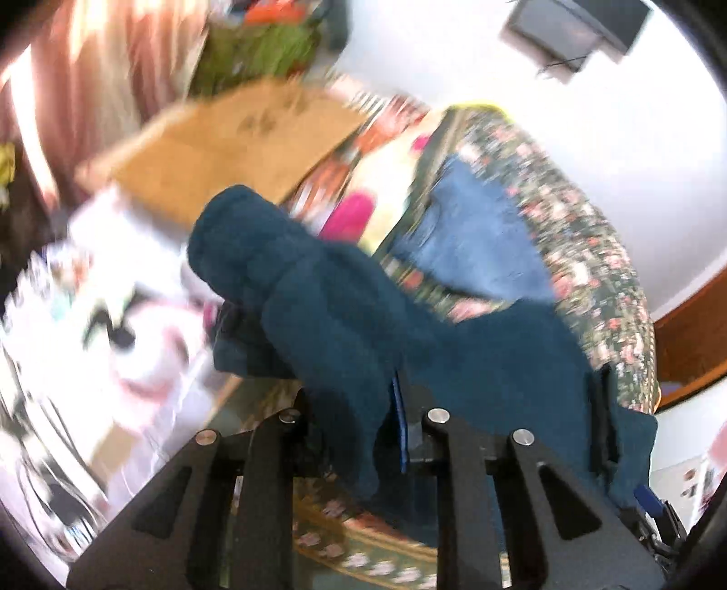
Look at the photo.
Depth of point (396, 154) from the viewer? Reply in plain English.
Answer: Point (396, 154) sits 50.3 centimeters from the camera.
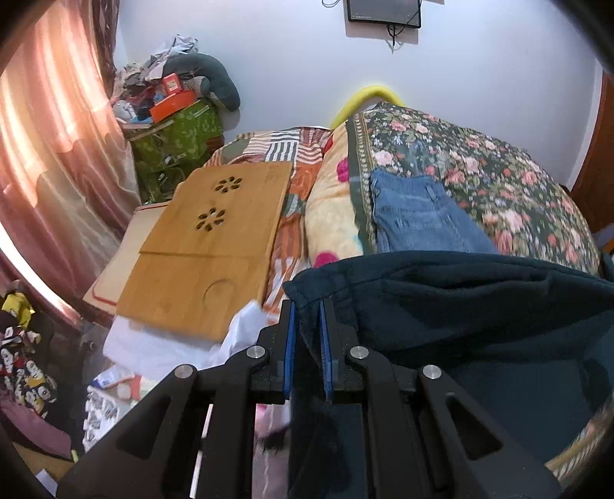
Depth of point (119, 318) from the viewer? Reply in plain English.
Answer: Point (119, 318) sits 45.2 centimeters from the camera.
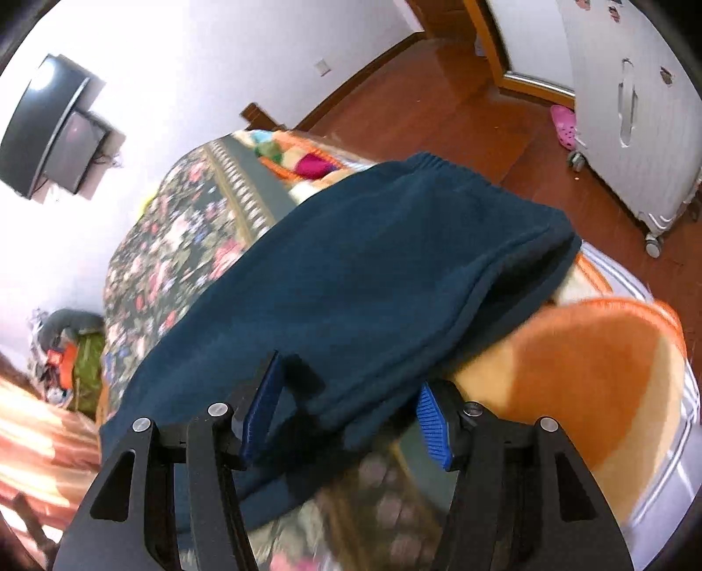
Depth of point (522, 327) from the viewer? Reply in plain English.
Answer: Point (522, 327) sits 9.5 centimeters from the camera.
